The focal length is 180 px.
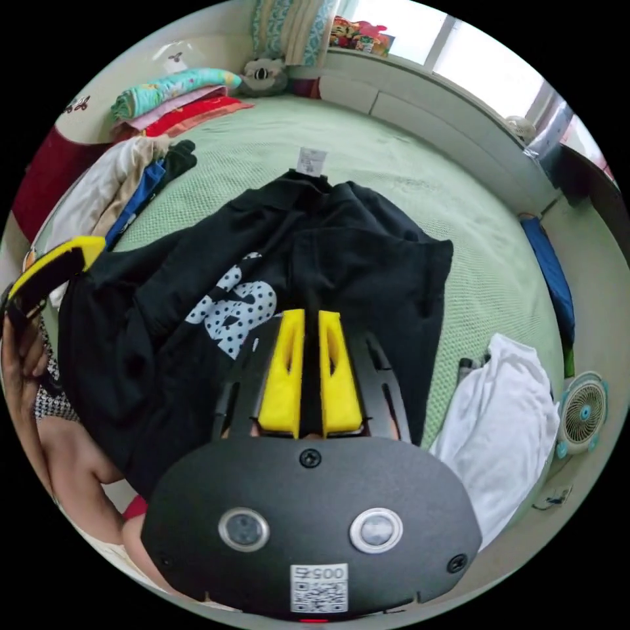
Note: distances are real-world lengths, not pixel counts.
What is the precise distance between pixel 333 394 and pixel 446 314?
22.6 cm

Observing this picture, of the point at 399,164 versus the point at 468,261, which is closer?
the point at 468,261

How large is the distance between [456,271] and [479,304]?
0.070m

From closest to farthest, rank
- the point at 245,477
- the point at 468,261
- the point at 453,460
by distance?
1. the point at 245,477
2. the point at 453,460
3. the point at 468,261

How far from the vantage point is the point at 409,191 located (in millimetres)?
324

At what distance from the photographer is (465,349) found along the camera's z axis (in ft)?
0.668

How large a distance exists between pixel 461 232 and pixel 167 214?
0.579 metres

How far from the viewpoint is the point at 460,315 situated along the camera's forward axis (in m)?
0.223

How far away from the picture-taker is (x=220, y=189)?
239 mm

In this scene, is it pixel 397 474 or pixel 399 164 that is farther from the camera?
pixel 399 164

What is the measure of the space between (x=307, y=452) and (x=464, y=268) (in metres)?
0.376

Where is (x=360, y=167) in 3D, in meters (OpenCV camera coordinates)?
(0.096, -0.336, 0.323)

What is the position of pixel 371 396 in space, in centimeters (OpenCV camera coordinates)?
(2.2, 3.1, 6.9)

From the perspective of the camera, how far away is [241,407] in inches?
2.49

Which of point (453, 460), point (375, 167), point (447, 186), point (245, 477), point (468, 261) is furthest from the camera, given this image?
point (447, 186)

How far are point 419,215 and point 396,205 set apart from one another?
0.051m

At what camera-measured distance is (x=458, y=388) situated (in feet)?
0.529

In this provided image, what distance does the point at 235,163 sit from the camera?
268mm

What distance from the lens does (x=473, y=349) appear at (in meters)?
0.207

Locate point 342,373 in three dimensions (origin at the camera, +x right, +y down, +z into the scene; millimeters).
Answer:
(11, 24, 79)

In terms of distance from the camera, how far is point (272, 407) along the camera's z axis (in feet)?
0.214

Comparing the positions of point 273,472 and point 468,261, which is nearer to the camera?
point 273,472

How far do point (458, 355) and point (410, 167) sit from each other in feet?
1.787
